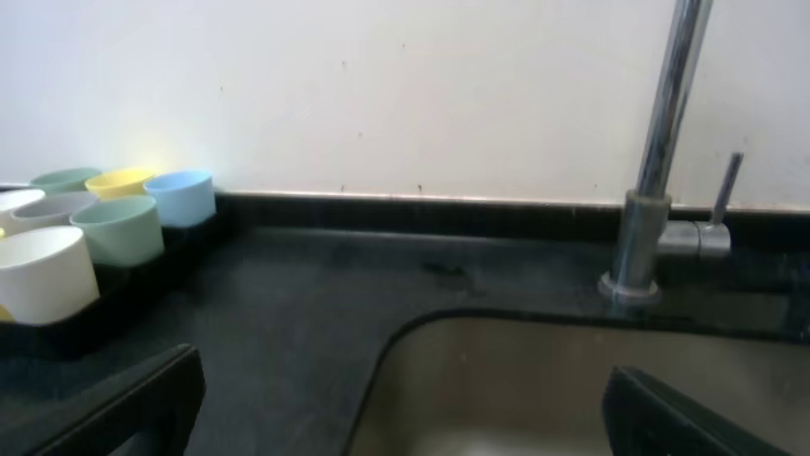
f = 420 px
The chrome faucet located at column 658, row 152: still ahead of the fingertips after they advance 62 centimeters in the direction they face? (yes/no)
no
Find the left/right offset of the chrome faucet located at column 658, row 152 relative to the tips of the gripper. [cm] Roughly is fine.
Roughly 21 centimeters right.
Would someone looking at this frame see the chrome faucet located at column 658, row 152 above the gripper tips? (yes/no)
Yes.
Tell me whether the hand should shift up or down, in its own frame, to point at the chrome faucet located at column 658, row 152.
Move down.
